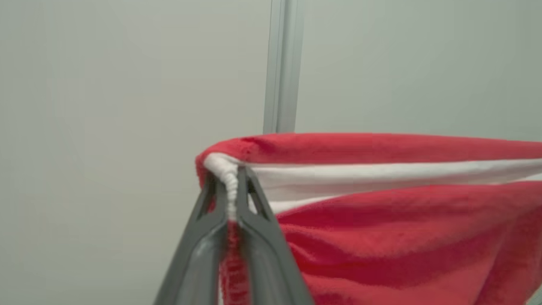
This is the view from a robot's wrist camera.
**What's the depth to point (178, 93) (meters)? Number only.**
0.462

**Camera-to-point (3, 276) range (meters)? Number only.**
0.369

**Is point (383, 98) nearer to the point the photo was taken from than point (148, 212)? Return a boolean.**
False

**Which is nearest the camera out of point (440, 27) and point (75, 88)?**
point (75, 88)

